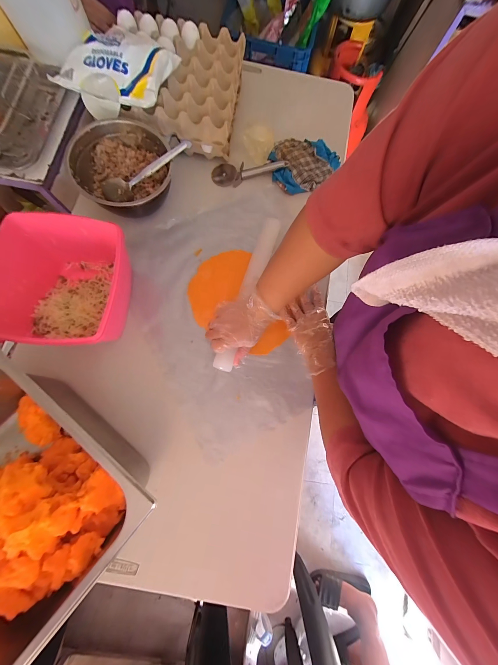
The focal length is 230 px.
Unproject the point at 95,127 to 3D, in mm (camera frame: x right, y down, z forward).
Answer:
(-302, -404, 461)

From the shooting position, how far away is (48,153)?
469mm

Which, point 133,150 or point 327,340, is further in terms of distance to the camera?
point 133,150

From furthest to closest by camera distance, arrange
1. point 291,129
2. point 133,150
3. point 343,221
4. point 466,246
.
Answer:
point 291,129, point 133,150, point 343,221, point 466,246

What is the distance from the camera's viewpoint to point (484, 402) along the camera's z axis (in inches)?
4.65

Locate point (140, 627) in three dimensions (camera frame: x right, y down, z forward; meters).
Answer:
(-0.464, 1.266, 1.004)

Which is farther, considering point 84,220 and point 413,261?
point 84,220

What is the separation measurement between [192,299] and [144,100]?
1.323 feet

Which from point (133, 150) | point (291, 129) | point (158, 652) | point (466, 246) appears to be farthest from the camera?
point (158, 652)

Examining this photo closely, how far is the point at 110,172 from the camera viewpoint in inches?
19.21

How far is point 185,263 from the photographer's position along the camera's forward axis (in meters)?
0.518

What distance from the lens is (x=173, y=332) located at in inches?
19.24

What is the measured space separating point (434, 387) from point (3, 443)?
631 millimetres

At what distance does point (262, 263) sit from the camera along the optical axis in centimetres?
48.3

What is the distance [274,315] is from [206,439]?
0.887 feet

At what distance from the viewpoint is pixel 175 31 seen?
1.736 feet

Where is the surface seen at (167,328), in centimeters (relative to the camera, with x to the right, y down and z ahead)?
(-17.1, -0.7, 48.8)

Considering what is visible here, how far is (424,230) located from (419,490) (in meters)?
0.188

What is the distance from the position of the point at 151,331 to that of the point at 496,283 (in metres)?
0.491

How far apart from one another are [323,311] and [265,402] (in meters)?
0.217

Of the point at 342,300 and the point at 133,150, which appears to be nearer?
the point at 133,150

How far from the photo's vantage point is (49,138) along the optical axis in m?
0.476

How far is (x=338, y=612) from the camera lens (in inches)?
38.68
